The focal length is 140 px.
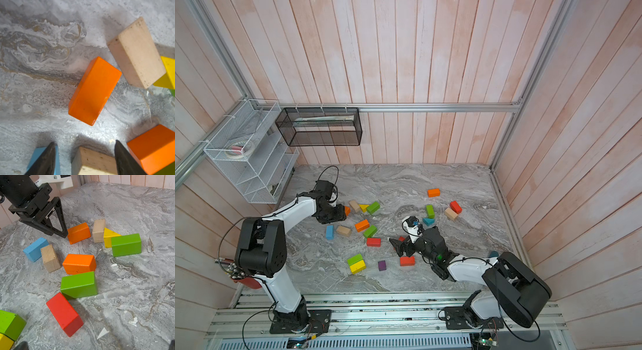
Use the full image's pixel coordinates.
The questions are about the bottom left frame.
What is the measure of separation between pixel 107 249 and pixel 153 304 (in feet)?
0.537

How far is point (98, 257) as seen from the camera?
12.69 inches

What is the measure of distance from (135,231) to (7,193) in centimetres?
28.2

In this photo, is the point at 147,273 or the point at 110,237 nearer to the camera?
the point at 147,273

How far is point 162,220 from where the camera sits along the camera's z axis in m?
0.360

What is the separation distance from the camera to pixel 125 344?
0.185 meters

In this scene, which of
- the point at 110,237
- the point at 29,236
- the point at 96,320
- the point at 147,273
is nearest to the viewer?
the point at 96,320

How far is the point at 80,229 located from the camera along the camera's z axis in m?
0.372

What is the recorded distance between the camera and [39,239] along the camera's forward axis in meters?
0.384

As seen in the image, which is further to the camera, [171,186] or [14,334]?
[171,186]

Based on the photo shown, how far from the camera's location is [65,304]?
222mm

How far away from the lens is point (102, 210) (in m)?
0.487

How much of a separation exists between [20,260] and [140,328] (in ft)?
1.083

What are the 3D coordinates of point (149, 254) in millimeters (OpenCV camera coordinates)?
(131, -16, 288)

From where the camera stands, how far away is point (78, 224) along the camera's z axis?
0.456 metres

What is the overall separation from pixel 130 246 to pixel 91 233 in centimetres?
14.3

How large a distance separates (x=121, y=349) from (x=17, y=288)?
242 mm

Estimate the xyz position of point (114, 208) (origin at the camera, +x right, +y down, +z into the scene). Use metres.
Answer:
(0.091, -0.165, 0.471)

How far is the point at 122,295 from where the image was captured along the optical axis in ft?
0.783

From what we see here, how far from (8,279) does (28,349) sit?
0.955 feet

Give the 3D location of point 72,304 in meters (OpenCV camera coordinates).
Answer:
(-0.026, 0.069, 0.254)

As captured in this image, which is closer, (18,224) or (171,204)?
(171,204)

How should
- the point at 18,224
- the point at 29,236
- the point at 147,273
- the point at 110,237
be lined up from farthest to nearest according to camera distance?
the point at 18,224 → the point at 29,236 → the point at 110,237 → the point at 147,273
